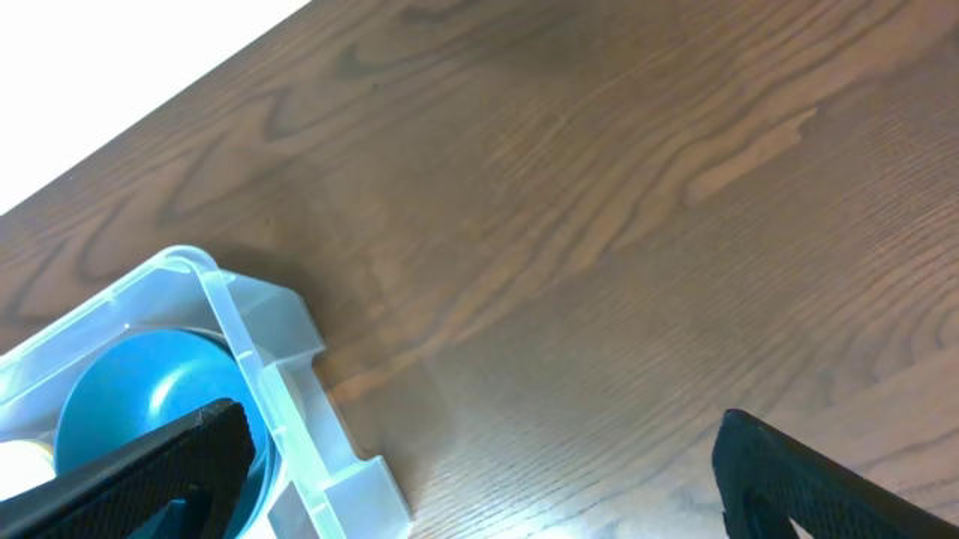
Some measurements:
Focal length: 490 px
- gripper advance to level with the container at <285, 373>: 0.211 meters
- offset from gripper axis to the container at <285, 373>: left: 0.137 meters, then down: 0.141 meters
